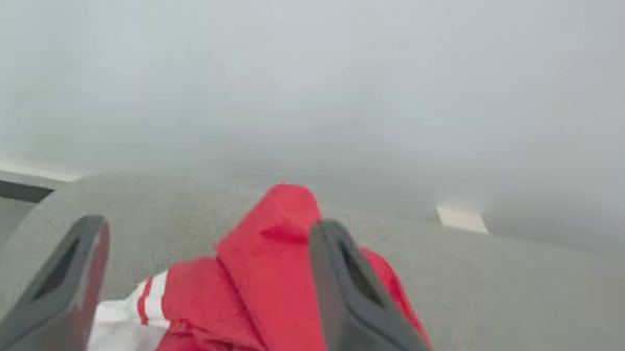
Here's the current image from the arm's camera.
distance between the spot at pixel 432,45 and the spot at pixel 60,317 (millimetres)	517
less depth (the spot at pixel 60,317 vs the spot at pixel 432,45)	spot at pixel 60,317
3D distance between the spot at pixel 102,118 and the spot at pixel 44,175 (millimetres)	140
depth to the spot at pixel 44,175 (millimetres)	632
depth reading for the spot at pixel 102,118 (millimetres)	576
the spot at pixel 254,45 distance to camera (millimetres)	525
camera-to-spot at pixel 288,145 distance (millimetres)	624
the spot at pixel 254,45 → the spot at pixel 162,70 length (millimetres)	104
